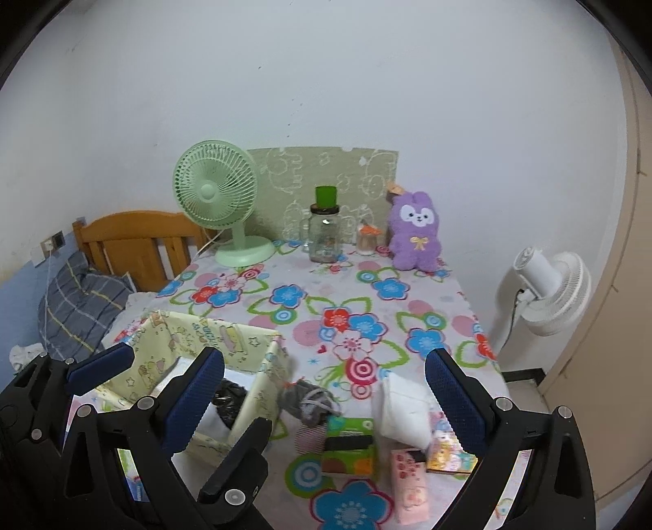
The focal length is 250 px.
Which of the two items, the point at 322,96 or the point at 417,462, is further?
the point at 322,96

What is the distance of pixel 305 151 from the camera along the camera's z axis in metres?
0.632

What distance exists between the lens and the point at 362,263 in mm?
635

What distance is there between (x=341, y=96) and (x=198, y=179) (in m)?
0.425

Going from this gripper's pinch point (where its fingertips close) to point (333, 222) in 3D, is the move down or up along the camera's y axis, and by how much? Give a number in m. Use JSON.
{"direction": "up", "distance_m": 0.174}

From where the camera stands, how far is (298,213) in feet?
2.393

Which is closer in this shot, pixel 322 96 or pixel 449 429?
pixel 449 429

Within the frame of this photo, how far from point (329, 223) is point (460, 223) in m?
0.412

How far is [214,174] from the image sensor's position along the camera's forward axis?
462mm

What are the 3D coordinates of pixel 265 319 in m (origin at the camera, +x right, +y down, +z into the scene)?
(-0.108, 0.074, 0.449)

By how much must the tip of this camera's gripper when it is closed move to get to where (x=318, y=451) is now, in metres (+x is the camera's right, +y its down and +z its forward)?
(-0.007, 0.163, 0.113)

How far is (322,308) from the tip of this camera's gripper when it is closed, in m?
0.352

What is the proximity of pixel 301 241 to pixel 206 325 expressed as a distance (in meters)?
0.503

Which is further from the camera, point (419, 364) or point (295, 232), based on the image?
point (295, 232)

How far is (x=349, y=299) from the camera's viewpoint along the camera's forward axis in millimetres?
505

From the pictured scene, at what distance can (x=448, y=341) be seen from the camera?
0.392 m

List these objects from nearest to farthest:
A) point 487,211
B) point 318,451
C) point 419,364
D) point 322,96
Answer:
point 318,451
point 419,364
point 322,96
point 487,211

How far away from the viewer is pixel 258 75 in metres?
0.517

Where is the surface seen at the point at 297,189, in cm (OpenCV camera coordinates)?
(-7.7, -26.0, 69.3)

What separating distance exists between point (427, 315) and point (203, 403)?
1.470 ft

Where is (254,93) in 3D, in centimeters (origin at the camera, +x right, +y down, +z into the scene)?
(-19.6, -52.7, 54.9)

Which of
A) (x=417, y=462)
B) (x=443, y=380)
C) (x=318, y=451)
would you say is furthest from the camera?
(x=318, y=451)

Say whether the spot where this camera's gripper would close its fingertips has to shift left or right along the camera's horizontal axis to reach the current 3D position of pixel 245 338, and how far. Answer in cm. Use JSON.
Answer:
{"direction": "left", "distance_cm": 9.6}

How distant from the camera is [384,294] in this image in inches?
20.36

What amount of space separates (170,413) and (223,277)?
1.827ft

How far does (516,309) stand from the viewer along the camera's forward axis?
61.5 cm

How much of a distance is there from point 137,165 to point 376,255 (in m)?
0.916
